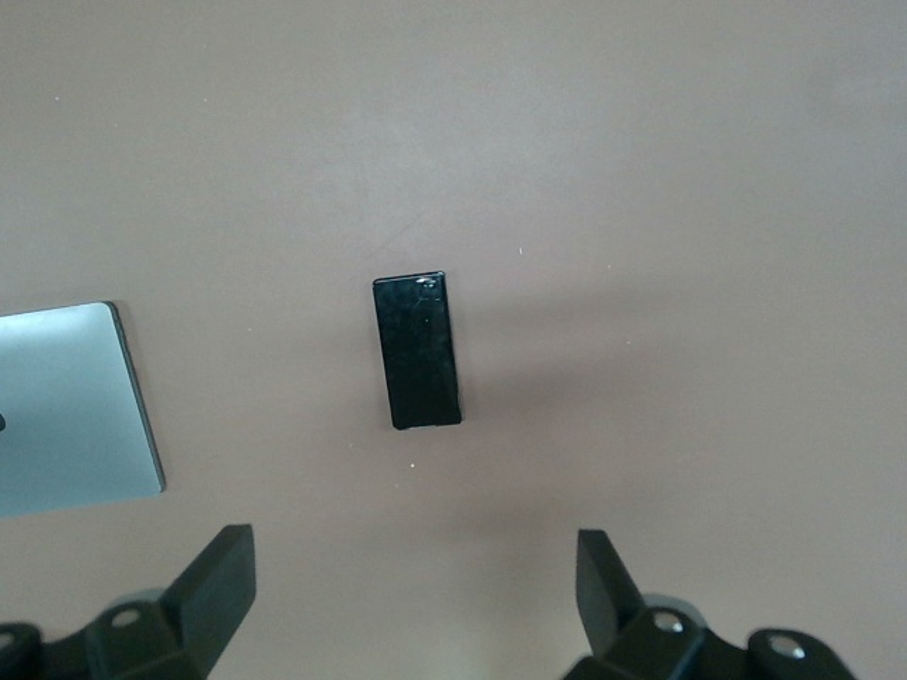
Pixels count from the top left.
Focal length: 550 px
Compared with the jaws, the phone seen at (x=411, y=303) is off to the left.
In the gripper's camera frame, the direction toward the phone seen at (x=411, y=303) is up.
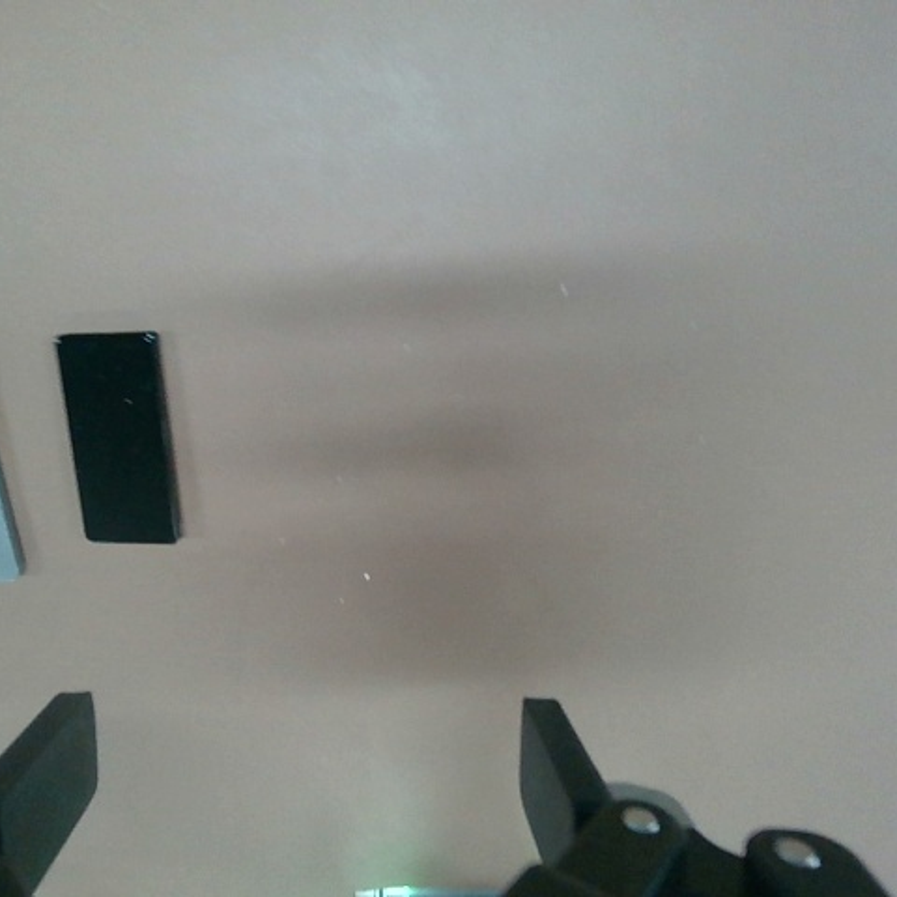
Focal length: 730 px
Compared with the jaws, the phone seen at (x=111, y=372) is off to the left.
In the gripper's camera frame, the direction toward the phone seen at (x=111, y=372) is up.
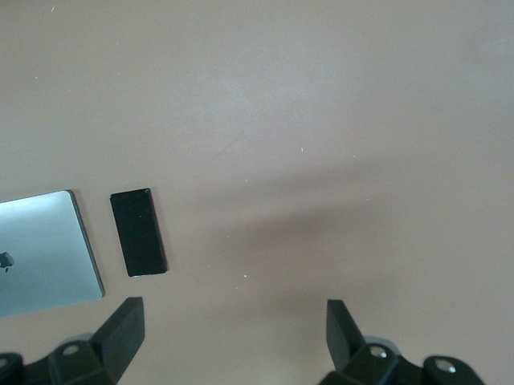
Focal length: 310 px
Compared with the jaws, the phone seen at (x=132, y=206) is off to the left.
